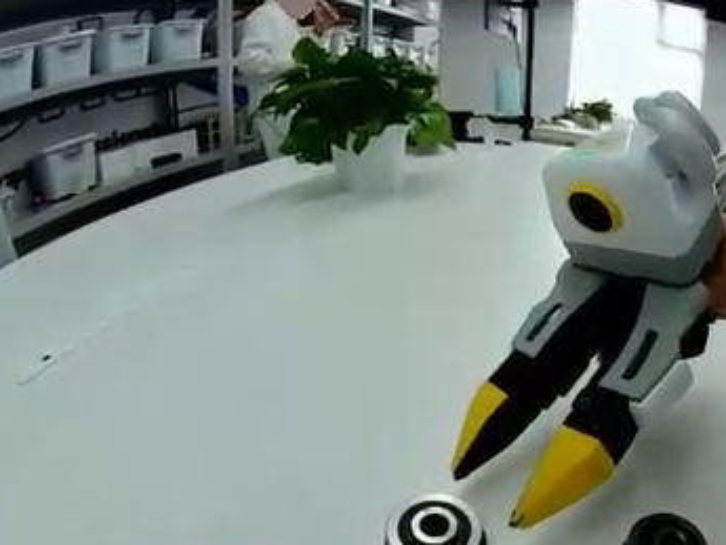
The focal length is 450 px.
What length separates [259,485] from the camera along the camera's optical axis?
21.6 cm

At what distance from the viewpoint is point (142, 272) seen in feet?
1.803

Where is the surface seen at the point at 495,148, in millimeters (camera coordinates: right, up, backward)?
(444, 451, -1488)

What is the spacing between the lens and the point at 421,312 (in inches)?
14.99

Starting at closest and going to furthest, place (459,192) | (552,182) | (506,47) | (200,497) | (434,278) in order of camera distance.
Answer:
(552,182) < (200,497) < (434,278) < (459,192) < (506,47)

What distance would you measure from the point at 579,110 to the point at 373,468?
448.8 centimetres

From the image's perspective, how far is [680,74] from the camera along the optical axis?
3978 millimetres

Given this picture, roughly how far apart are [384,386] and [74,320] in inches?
15.06

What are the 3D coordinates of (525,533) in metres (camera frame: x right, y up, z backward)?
(0.072, -0.120, -0.171)

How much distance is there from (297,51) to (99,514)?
0.788 m

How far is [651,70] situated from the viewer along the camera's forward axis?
417.7 cm

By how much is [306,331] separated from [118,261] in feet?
1.372

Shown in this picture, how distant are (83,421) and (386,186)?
26.97 inches

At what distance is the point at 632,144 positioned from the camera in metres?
0.158

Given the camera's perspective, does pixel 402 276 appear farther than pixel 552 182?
Yes

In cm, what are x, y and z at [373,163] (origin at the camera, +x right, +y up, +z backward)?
(1.4, 20.6, -82.7)

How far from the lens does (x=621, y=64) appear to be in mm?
4363

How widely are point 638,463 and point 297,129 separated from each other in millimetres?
757

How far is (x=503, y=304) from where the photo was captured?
1.273 feet

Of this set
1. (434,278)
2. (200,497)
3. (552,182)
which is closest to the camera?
(552,182)

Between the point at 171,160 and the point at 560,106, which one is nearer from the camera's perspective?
the point at 171,160

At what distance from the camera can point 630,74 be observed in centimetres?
434.3

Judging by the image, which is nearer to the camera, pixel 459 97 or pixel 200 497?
pixel 200 497
